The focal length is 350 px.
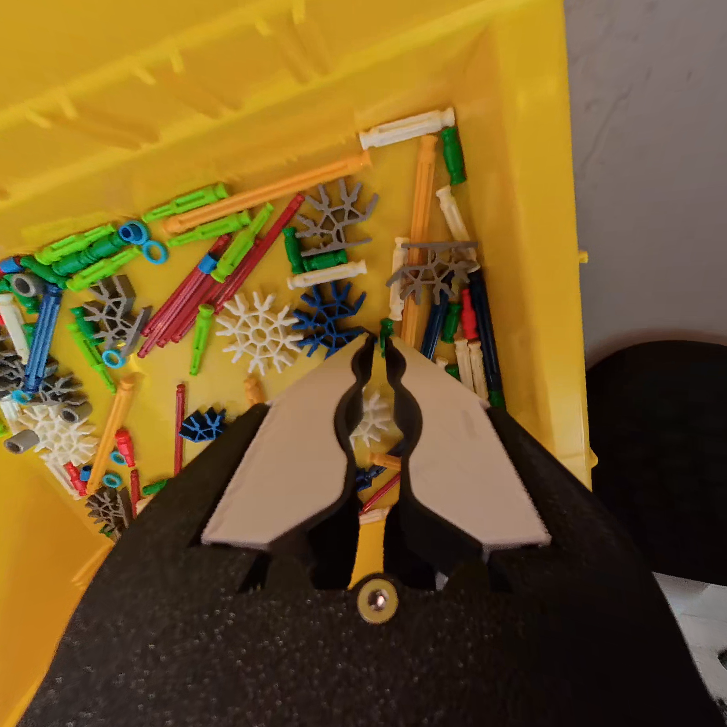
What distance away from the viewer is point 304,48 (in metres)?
0.07

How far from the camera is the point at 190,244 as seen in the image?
156 millimetres

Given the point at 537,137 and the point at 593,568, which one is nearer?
the point at 593,568

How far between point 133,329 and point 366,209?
4.56 inches

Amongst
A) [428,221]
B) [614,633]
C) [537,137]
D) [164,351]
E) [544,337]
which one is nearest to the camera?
[614,633]

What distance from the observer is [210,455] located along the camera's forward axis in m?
0.08

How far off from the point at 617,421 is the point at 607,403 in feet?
0.03

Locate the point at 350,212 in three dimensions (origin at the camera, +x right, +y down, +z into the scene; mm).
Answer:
(-4, -61, 146)

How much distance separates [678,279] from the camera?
0.14 metres

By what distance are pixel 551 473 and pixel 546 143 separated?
81 mm

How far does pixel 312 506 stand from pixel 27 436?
203 mm

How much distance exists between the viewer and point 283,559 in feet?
0.20

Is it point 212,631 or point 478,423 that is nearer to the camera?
point 212,631

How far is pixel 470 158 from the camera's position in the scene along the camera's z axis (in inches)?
4.77

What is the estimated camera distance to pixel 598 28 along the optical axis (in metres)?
0.12

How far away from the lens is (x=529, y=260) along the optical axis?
0.331 feet

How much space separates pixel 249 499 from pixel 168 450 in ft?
0.50

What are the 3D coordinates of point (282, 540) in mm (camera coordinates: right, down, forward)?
(-14, 32, 64)

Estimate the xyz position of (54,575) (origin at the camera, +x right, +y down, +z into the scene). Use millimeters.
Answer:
(-174, 120, 207)

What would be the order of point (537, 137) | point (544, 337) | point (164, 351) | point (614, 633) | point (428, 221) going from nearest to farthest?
point (614, 633) < point (537, 137) < point (544, 337) < point (428, 221) < point (164, 351)

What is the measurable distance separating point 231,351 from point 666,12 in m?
0.20

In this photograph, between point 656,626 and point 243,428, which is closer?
point 656,626

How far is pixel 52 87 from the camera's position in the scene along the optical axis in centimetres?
6.6
